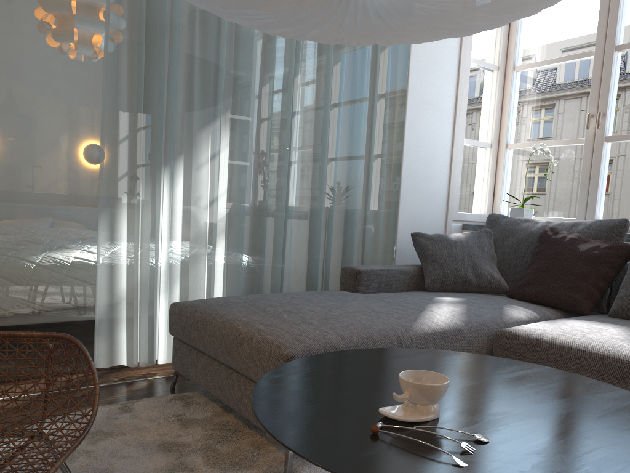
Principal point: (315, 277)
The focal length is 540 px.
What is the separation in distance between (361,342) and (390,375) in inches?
23.7

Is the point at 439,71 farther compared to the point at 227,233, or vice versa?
the point at 439,71

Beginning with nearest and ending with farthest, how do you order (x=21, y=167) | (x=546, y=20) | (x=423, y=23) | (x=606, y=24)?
1. (x=423, y=23)
2. (x=21, y=167)
3. (x=606, y=24)
4. (x=546, y=20)

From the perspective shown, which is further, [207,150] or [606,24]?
[606,24]

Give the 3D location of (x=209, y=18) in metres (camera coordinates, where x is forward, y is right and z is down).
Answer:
(2.54, -0.49, -1.21)

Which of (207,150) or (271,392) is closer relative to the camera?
(271,392)

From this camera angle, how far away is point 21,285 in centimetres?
222

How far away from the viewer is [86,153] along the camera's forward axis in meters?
2.30

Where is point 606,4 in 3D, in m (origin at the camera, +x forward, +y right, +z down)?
(3.28, 1.76, -1.65)

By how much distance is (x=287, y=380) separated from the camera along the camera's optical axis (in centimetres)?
115

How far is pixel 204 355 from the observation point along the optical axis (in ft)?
7.09

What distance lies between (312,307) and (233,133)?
1022 mm

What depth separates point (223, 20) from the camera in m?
2.58

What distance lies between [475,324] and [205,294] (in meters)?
1.30

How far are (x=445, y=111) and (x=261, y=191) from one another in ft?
4.88

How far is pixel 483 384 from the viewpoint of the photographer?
1.20 m

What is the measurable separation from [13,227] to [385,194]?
203cm

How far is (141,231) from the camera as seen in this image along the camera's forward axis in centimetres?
248

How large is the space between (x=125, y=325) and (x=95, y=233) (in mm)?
441

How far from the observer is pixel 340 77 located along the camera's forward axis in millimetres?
3022

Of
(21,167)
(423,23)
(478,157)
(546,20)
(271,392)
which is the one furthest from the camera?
(478,157)

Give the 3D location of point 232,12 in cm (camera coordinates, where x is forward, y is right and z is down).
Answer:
(178, -27, -87)

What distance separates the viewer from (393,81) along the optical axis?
10.7ft
